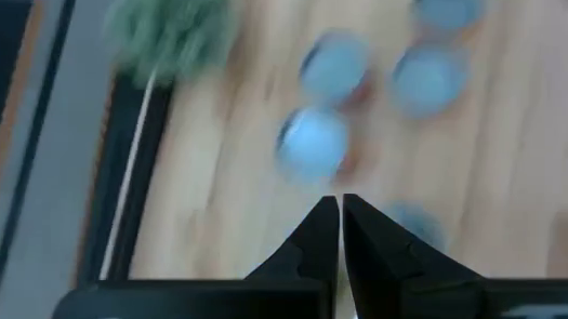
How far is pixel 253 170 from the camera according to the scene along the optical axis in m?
0.460

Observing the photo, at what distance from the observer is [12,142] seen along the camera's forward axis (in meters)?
1.876

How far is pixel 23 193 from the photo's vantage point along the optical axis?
1.810 m

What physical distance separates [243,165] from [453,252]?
271 mm

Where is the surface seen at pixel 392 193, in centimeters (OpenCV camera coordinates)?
(11.5, 3.6, 36.7)

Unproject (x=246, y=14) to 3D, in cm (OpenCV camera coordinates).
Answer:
(-5.3, -20.5, 49.2)

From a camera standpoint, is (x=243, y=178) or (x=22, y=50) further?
(x=22, y=50)

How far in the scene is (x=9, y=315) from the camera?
1.749m

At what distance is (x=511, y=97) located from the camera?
36.9 cm

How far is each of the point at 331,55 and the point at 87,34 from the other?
1875mm

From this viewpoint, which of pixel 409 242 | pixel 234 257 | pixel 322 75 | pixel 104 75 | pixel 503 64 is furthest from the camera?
pixel 104 75

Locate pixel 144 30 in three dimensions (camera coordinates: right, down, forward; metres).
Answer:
(-0.148, -0.137, 0.377)

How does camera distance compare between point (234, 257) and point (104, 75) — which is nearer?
point (234, 257)

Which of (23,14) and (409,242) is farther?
(23,14)

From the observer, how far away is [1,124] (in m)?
1.915

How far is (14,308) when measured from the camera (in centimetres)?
174.4

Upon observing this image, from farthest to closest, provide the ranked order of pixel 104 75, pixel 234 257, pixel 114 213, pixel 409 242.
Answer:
1. pixel 104 75
2. pixel 114 213
3. pixel 234 257
4. pixel 409 242

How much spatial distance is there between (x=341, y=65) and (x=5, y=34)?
2376 millimetres

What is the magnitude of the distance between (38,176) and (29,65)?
1.999 feet

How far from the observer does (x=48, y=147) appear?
1.794 metres

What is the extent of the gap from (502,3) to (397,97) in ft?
0.680

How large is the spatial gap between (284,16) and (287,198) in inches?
9.65

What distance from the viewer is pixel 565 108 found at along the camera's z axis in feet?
1.152
